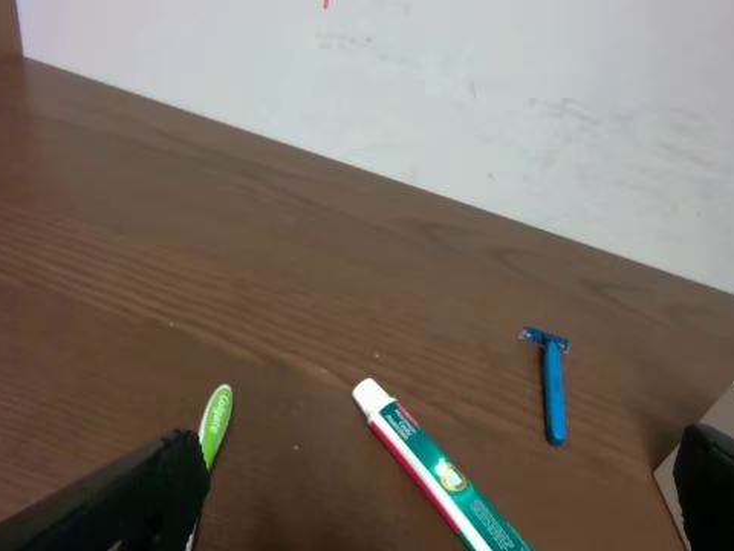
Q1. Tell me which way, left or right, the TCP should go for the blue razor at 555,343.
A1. right

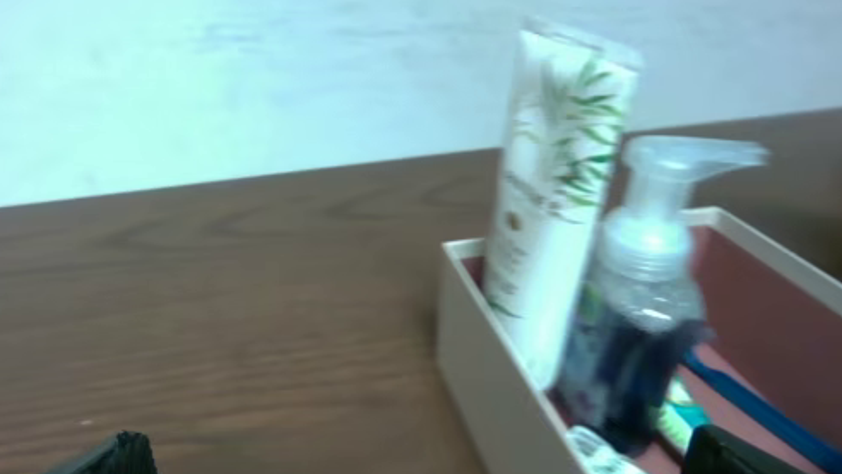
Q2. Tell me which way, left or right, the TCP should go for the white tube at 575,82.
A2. right

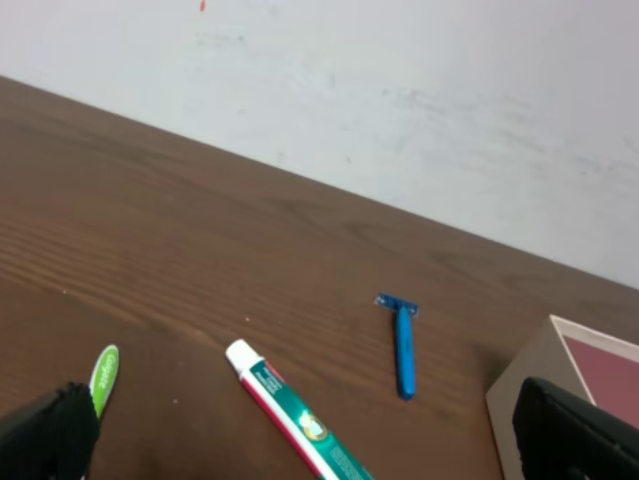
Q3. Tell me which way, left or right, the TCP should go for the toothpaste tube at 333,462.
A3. right

